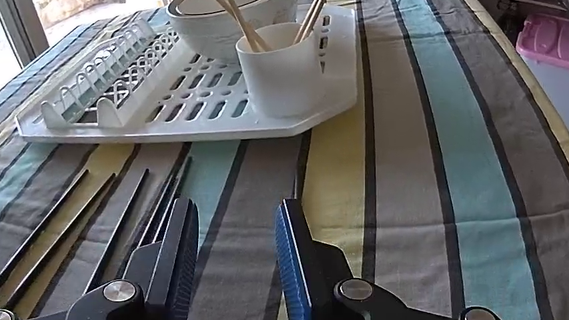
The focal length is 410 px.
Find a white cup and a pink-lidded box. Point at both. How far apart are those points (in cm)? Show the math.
White cup: pixel (282, 79), depth ≈ 32.6 cm
Pink-lidded box: pixel (567, 55), depth ≈ 94.7 cm
Gap across the image ≈ 100.3 cm
Depth gap = 94.7 - 32.6 = 62.1 cm
Straight-line distance = √(gap across the image² + depth gap²) = √(100.3² + 62.1²) = 118.0 cm
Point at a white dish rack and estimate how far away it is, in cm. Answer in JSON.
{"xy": [141, 87], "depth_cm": 44.1}
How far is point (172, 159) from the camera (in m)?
0.349
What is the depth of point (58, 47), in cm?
73.6
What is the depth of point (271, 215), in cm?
27.1
